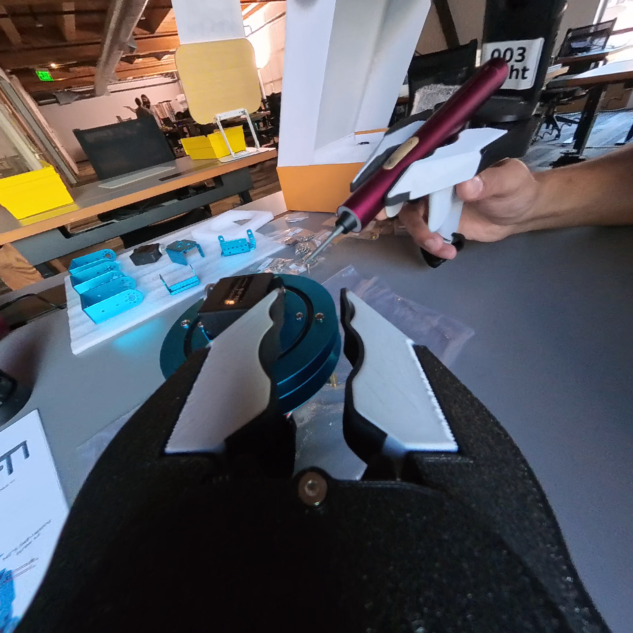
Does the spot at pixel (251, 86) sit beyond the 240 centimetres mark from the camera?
no

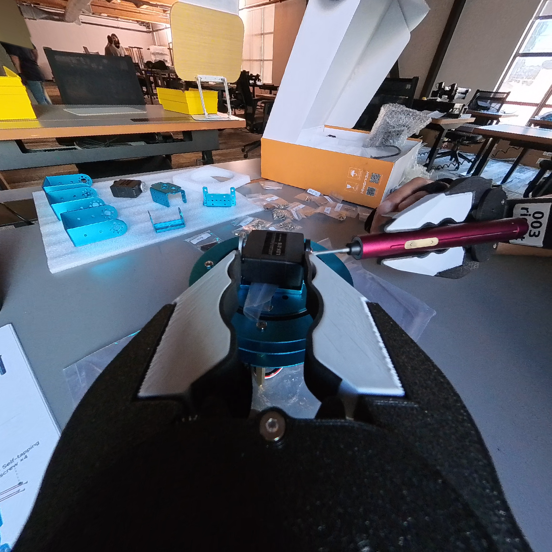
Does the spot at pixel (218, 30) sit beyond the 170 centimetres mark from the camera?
no

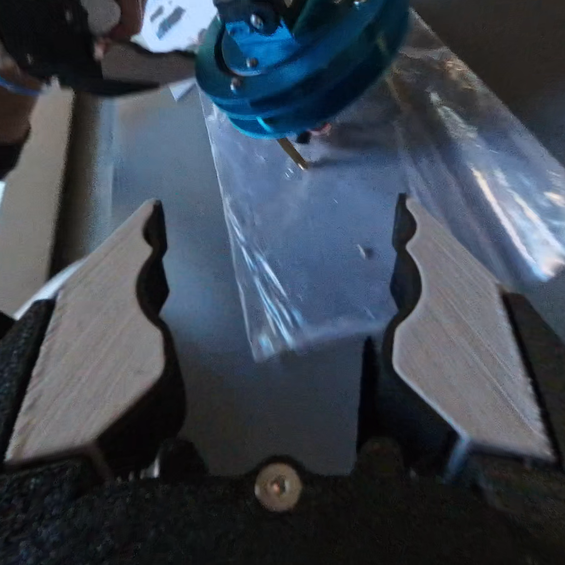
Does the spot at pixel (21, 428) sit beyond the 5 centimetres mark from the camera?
yes

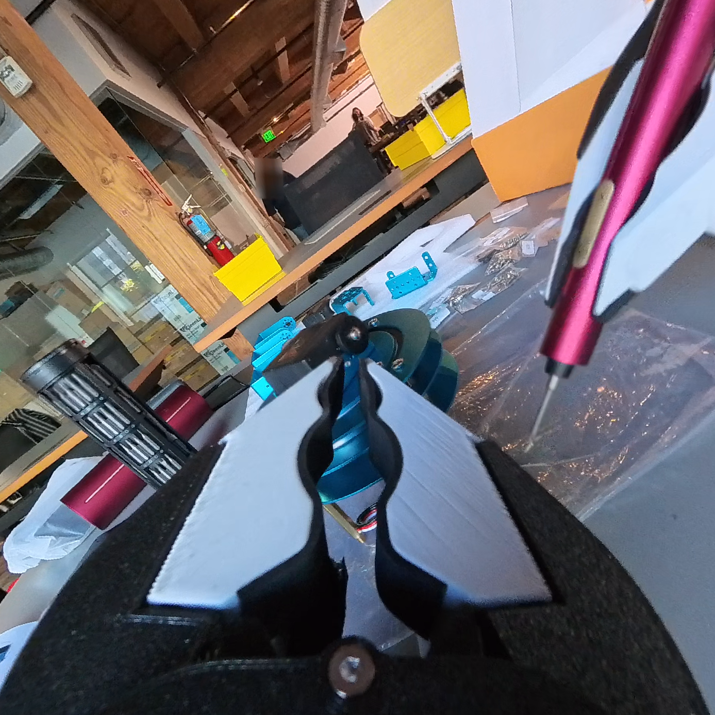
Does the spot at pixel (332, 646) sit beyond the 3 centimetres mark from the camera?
yes

